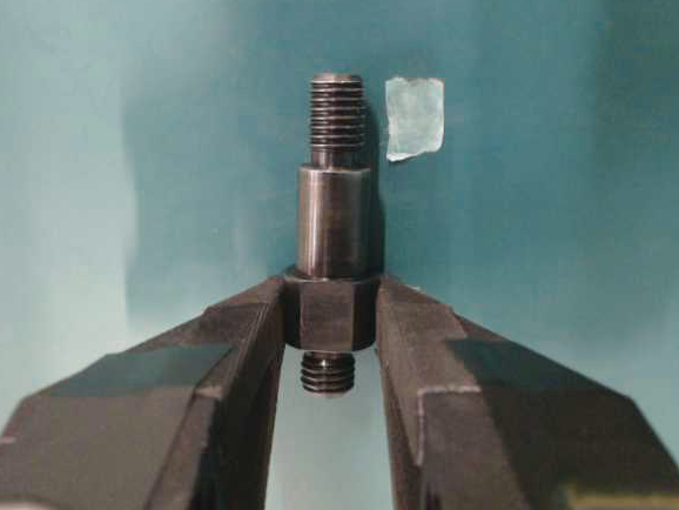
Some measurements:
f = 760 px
How far are the point at (437, 216) and the point at (548, 132) from each other? Answer in centimetres. Approximately 2.8 cm.
What's the distance to the point at (387, 44) from the camera position? Answer in centimetres. Approximately 15.0 cm.
Give me the depth of the point at (2, 205). Answer in centimetres. Approximately 16.4 cm.
How far is the point at (548, 132) from me, looking through this camera? Answer in centimetres. Approximately 15.5 cm.
What's the range from the camera to the point at (437, 216)? Answer in centimetres. Approximately 16.0 cm.
